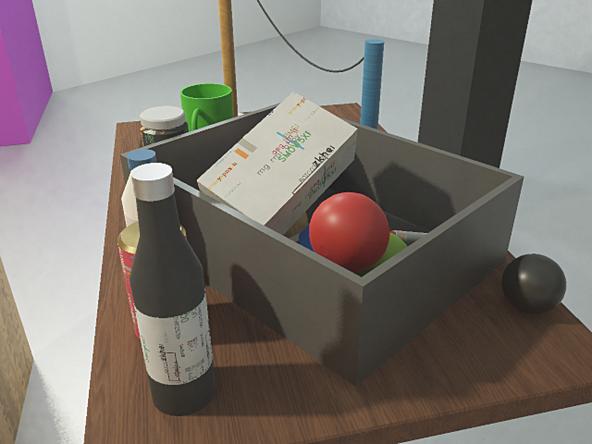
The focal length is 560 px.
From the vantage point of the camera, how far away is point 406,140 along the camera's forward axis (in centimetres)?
76.1

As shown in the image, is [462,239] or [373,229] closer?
[373,229]

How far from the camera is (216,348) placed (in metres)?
0.588

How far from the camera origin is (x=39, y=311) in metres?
1.582

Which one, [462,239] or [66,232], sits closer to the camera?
[462,239]

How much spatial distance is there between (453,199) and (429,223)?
5.7 cm

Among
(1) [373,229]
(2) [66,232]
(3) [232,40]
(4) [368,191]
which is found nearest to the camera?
(1) [373,229]

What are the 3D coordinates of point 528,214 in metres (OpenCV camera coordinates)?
(0.843, -0.029, 2.042)

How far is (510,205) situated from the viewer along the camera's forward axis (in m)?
0.665

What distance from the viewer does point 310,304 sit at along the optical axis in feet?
1.790

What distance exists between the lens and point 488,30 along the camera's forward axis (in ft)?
5.802

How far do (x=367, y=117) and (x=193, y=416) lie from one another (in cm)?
55.1

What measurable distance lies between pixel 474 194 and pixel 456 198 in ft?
0.092

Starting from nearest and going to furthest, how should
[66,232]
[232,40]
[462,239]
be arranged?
[462,239]
[232,40]
[66,232]

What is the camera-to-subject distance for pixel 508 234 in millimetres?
696

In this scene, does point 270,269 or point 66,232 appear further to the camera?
point 66,232

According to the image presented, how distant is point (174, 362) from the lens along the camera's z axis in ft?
1.569

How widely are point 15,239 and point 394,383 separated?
172.4 centimetres

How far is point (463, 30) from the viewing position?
6.073ft

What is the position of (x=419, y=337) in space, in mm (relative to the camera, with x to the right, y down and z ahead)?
(132, 123, 601)

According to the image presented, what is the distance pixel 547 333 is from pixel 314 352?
253 millimetres

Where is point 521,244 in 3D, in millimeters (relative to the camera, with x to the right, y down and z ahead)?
(747, 75, 1867)

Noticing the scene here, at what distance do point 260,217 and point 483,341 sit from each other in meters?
0.270
